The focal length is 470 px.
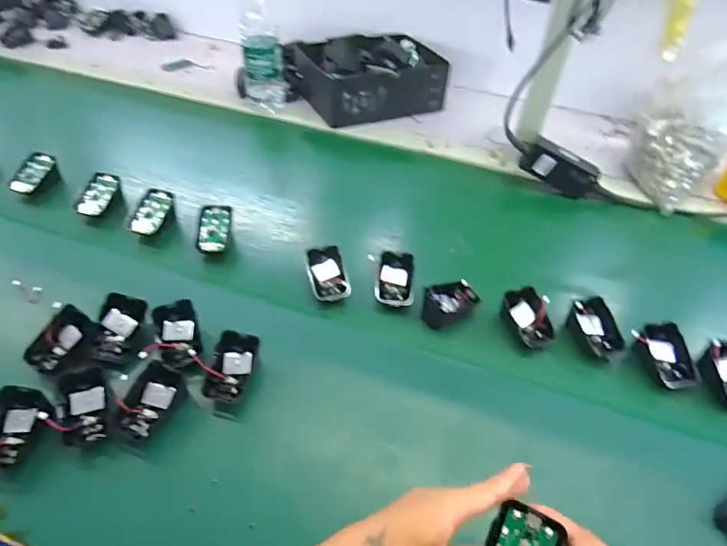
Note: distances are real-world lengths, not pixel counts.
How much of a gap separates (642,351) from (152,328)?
53.3cm

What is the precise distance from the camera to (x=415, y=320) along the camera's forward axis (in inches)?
22.06

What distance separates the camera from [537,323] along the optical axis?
54.0cm

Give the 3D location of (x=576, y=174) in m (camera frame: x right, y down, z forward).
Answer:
(0.323, -0.150, 0.711)

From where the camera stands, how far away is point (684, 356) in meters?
0.51

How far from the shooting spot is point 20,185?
2.187ft

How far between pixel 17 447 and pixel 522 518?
1.403ft

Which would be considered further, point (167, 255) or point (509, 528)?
point (167, 255)

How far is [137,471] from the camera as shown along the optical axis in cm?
42.3

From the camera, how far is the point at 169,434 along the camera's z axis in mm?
447

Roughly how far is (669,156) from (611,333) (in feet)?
1.19

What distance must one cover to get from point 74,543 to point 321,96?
743 mm

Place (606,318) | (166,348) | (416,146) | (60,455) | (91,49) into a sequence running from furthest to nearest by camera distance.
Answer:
(91,49) > (416,146) > (606,318) > (166,348) > (60,455)

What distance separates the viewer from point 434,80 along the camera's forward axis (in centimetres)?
86.7

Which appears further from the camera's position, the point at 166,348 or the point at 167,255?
the point at 167,255

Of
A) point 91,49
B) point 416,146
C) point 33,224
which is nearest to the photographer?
point 33,224

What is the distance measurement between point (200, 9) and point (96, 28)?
25.0 centimetres

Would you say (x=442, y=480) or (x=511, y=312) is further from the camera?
(x=511, y=312)

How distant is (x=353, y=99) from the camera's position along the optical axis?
0.82 m

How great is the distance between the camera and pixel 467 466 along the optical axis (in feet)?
1.43

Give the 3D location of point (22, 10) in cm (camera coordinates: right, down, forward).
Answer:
(-83.7, -64.5, 115.1)

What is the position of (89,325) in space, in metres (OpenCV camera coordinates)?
(-0.284, 0.054, 0.486)

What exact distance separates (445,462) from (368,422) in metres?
0.08
